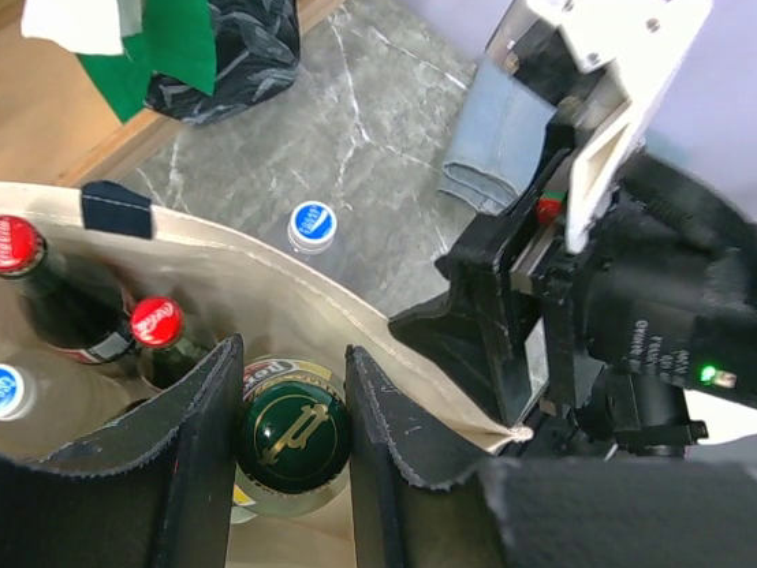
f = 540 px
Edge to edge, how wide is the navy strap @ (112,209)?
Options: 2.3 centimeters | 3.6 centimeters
3.6 centimeters
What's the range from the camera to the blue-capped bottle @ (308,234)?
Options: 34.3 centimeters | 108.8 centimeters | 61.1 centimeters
34.3 centimeters
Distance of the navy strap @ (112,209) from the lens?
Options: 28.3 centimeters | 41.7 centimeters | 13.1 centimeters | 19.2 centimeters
28.3 centimeters
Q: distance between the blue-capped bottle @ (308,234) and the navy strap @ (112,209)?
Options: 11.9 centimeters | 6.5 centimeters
11.9 centimeters
